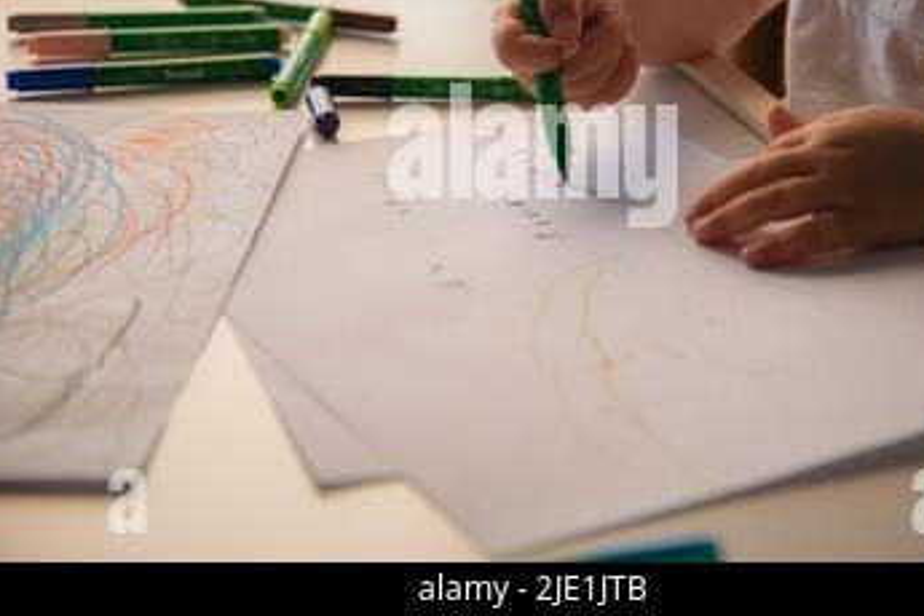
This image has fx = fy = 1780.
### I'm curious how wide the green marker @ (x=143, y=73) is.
The true width of the green marker @ (x=143, y=73) is 10 millimetres.

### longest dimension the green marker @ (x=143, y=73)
The longest visible dimension of the green marker @ (x=143, y=73) is 130 millimetres.

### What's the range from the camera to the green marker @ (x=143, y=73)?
The range from the camera to the green marker @ (x=143, y=73) is 864 millimetres.

